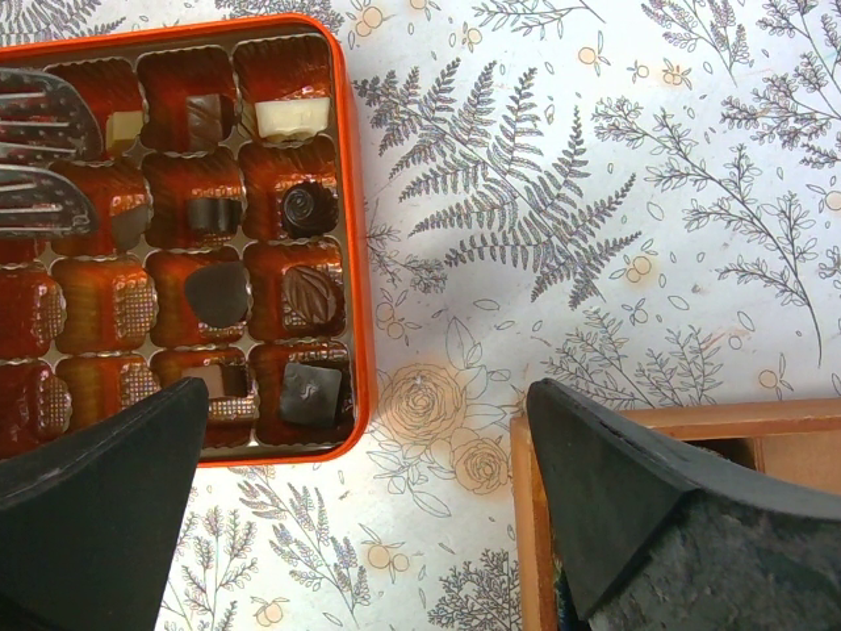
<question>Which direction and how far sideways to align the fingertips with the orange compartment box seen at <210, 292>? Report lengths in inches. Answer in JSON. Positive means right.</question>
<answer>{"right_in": -2.9}</answer>
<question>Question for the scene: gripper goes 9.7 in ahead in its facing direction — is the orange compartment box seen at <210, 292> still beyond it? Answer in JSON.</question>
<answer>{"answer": false}</answer>
